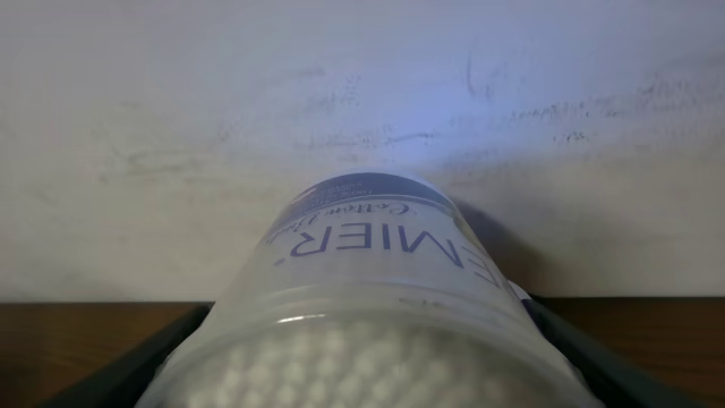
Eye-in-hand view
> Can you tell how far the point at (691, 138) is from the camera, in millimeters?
166 millimeters from the camera.
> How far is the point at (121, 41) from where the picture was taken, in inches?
Looks like 7.0 inches.
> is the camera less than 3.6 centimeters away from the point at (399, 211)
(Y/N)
N.
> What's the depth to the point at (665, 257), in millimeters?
Looks like 213 millimeters.
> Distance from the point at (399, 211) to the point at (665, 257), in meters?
Somewhere around 0.214 meters.
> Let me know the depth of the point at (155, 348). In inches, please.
I'd estimate 2.6 inches.
